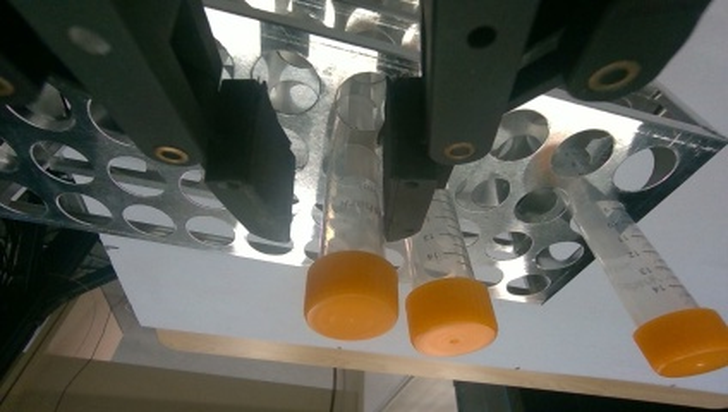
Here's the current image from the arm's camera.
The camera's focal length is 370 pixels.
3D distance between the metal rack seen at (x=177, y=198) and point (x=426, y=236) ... 93 mm
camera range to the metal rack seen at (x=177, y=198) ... 133 mm
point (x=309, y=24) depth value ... 95 mm
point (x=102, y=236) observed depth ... 270 mm
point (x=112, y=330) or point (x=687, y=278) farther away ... point (x=112, y=330)
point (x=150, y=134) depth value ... 66 mm
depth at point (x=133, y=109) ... 60 mm
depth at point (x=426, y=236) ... 92 mm
